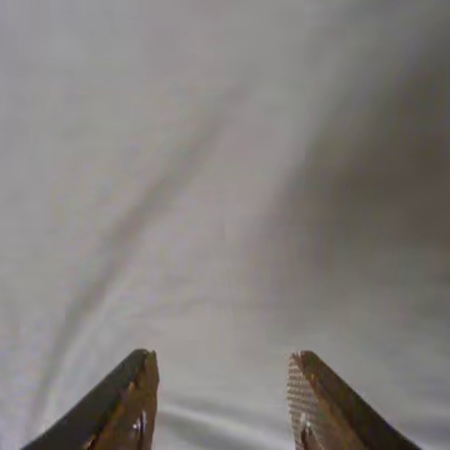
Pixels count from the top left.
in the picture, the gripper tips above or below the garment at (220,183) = below
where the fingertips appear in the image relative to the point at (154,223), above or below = below
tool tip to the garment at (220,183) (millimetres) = 118
